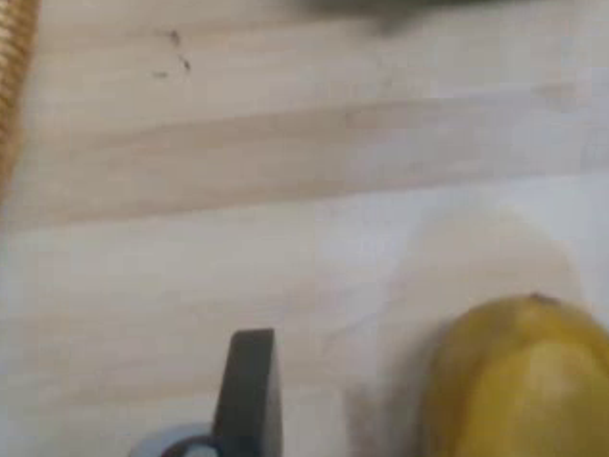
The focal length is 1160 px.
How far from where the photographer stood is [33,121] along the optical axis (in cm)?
32.0

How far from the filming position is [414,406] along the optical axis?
30.6 centimetres

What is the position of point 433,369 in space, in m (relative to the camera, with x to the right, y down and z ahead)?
(0.031, 0.034, 0.283)

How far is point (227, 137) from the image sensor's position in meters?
0.316

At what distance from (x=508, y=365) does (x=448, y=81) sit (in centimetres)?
9.0

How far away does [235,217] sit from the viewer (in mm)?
313

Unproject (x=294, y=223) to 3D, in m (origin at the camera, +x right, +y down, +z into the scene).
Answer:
(-0.003, -0.001, 0.312)

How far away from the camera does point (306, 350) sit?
12.15 inches

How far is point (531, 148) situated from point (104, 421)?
13.4 cm

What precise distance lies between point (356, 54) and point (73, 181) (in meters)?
0.085

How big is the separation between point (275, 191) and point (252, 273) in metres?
0.023

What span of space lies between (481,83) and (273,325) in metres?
0.086

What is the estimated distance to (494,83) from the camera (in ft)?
1.026

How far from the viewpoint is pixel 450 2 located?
12.42 inches

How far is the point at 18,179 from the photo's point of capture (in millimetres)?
319

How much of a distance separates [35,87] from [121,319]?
0.069 metres

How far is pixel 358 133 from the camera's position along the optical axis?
314mm

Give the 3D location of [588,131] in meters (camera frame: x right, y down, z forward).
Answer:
(0.076, -0.026, 0.310)
